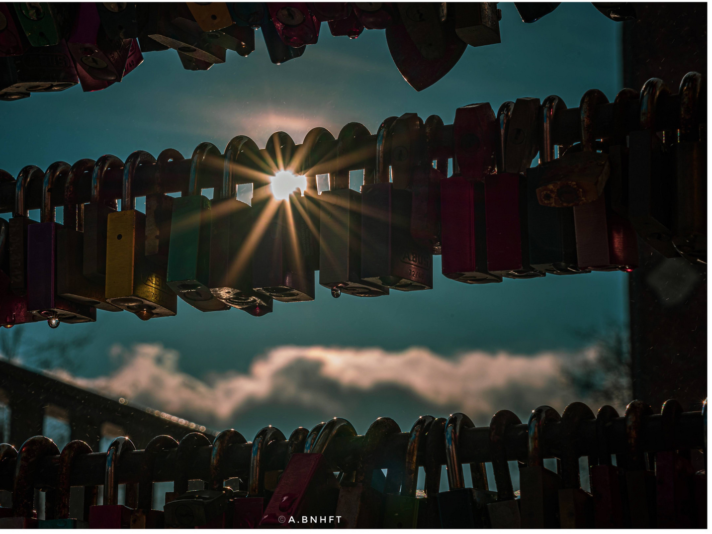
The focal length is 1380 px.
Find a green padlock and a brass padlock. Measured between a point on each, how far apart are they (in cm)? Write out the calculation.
Green padlock: pixel (194, 233), depth ≈ 59.8 cm
Brass padlock: pixel (131, 259), depth ≈ 60.8 cm
Offset in the image plane ≈ 3.1 cm
Depth offset = 60.8 - 59.8 = 1.0 cm
Distance = √(offset in the image plane² + depth offset²) = √(3.1² + 1.0²) = 3.3 cm
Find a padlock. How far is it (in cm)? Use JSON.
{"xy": [690, 173], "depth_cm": 52.1}
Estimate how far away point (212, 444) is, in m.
0.611
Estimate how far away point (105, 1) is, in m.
0.618
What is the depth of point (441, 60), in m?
0.603
